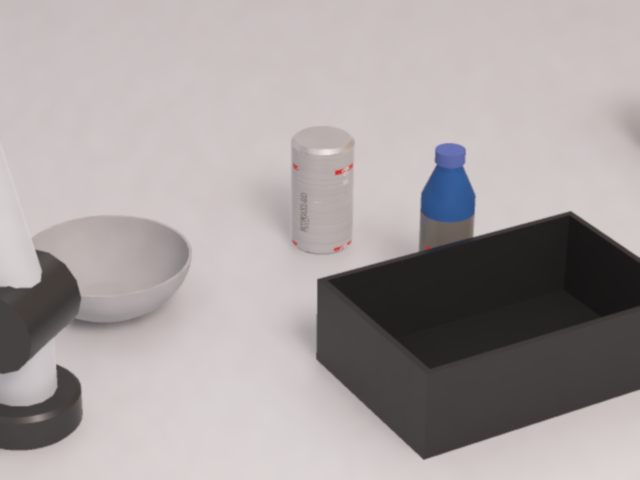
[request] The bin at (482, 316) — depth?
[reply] 1.91 metres
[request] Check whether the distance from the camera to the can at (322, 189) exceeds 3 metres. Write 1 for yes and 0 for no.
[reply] 0
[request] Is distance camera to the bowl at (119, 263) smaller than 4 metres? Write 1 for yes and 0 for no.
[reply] 1
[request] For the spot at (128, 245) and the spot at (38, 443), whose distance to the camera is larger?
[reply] the spot at (128, 245)
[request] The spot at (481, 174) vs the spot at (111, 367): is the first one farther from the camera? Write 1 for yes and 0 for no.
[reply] 1
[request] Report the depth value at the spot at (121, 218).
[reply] 1.98 metres
